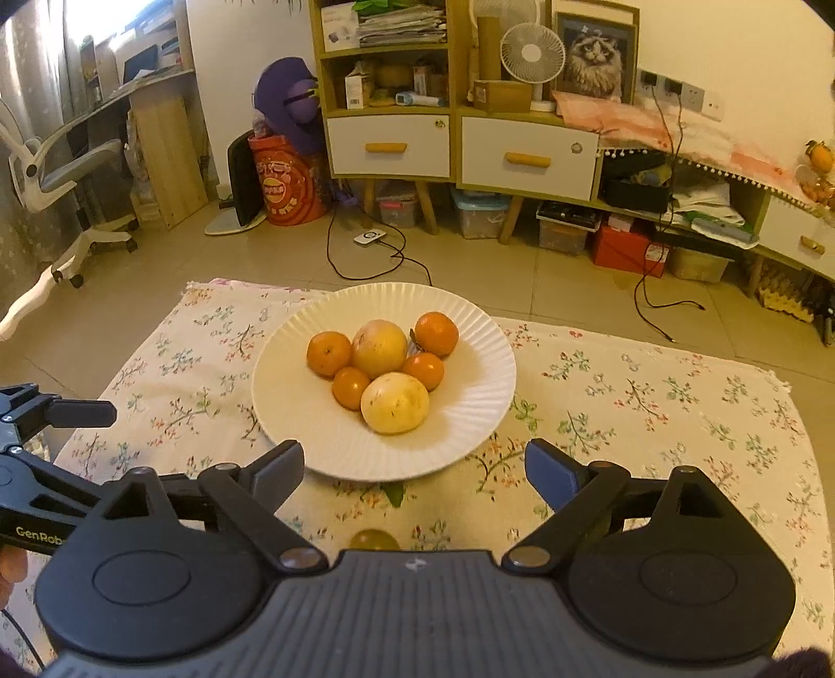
Suppose a life-size photo of the pale yellow fruit at (395, 401) is scaled to the real-world size of the white fluted paper plate at (294, 403). Does it get reduced? no
With the pale yellow fruit at (395, 401) in the right hand and the white fluted paper plate at (294, 403) in the left, each pinched across its width, which hand has the larger gap between its fingers, left arm or right arm? left arm
If y grows downward from the top of the photo, does the green leaf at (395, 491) have a bigger y than the orange tomato at (424, 365)? yes
